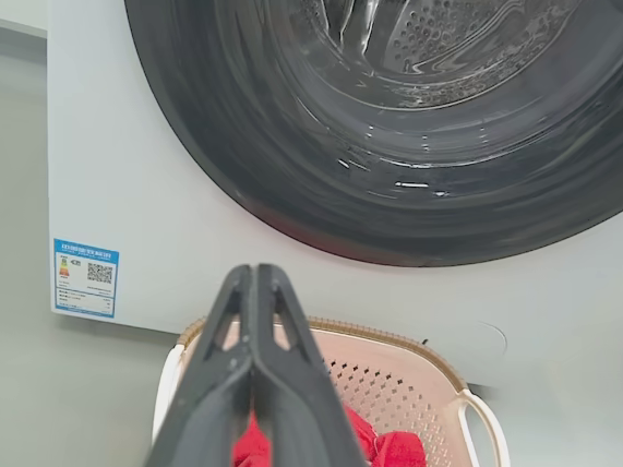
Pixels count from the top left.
how far away is the basket @ column 420, row 395 from the camera in this shot
Use centimeters.

The basket @ column 420, row 395 is at a depth of 56.1 centimeters.

The point at column 150, row 276 is how far from the camera in centimeters?

From the viewpoint of this photo, the point at column 150, row 276 is 56.5 centimeters away.

Estimate the camera's range to the point at column 493, row 14. Use centimeters.

The depth at the point at column 493, row 14 is 47.8 centimeters.

Report the depth value at the point at column 215, row 183. Use centimeters.

The point at column 215, row 183 lies at roughly 48.1 centimeters from the camera.

Camera-to-point at column 451, row 168 range in centimeters?

The z-distance from the camera to the point at column 451, row 168 is 51.3 centimeters.

What is the distance between the camera and the point at column 170, row 226 in centimeters?

The depth at the point at column 170, row 226 is 52.9 centimeters.

Is it more than 100 centimeters from the camera to the point at column 515, row 167? Reply YES or NO.

NO

What's the 3D distance the point at column 170, row 226 to the basket @ column 420, row 395 in centimeters?

The vector from the point at column 170, row 226 to the basket @ column 420, row 395 has a length of 31.0 centimeters.

